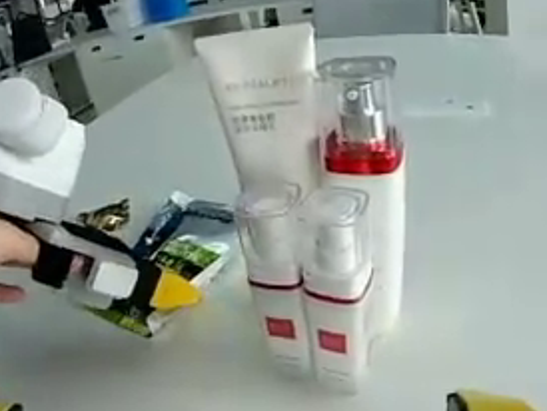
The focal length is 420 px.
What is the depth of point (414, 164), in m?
0.411
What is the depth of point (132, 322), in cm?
30.2
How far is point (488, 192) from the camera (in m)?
0.342
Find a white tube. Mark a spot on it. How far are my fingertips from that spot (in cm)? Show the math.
Where the fingertips would meet: pixel (269, 388), depth ≈ 12.8 cm
White tube: pixel (262, 70), depth ≈ 19.4 cm
Forward = object depth - fingertip depth = 19.4 - 12.8 = 6.6 cm
Right of the fingertips ≈ 0.2 cm
Down from the fingertips ≈ -12.6 cm
Straight-line distance = √(forward² + right² + down²) = √(6.6² + 0.2² + (-12.6)²) = 14.2 cm
